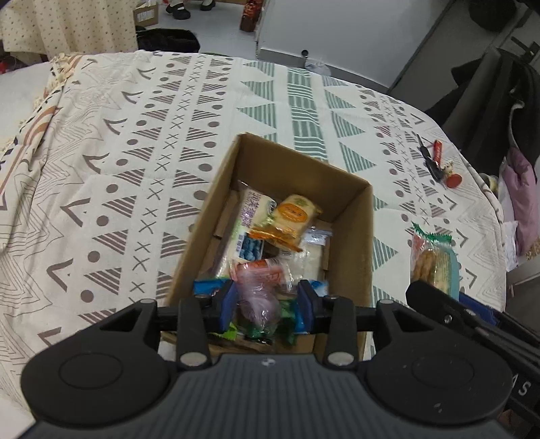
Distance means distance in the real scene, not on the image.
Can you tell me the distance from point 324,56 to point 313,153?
4.370 feet

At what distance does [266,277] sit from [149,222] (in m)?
0.158

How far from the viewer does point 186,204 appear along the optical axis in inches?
11.84

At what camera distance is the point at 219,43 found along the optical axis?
4.236ft

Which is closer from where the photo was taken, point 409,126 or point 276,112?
point 276,112

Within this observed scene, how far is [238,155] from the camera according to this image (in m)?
0.270

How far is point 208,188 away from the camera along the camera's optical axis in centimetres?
31.8

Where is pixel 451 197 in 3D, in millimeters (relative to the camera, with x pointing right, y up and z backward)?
(416, 64, -453)

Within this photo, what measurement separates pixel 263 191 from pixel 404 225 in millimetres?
250

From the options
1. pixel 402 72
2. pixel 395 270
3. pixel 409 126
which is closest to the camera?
pixel 395 270

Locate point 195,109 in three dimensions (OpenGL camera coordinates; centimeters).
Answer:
(-12.1, 19.7, -38.6)

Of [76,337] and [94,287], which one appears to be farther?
[94,287]

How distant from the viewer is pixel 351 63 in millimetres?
1310

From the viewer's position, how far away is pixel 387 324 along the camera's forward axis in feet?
0.249

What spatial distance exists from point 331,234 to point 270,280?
0.103 meters

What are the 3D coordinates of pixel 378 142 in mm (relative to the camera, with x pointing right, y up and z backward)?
(224, 166, -450)

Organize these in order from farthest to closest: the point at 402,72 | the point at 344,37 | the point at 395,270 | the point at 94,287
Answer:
the point at 402,72 > the point at 344,37 > the point at 395,270 > the point at 94,287

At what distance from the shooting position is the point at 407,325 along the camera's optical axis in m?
0.080

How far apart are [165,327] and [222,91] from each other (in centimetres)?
44.3

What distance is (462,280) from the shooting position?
1.175 feet

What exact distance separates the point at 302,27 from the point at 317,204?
140.5 centimetres

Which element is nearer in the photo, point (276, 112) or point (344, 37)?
point (276, 112)

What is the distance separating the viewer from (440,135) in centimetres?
52.7
